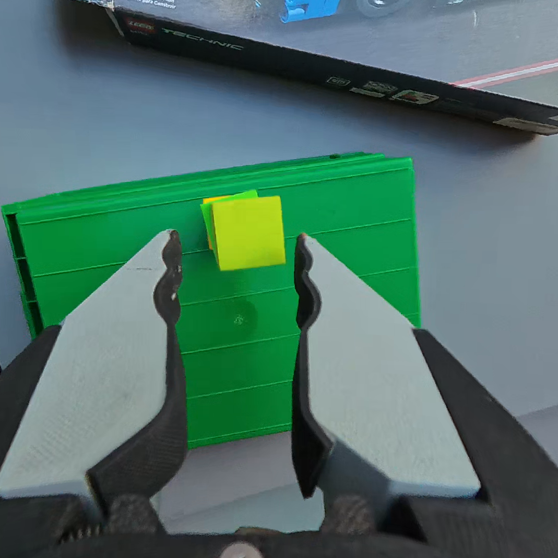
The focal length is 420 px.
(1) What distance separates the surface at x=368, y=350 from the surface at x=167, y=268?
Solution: about 0.056 meters
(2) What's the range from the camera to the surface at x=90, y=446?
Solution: about 0.065 meters
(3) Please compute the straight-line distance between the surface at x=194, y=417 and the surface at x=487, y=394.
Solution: about 0.252 meters
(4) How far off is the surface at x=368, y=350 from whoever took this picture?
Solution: about 0.090 meters
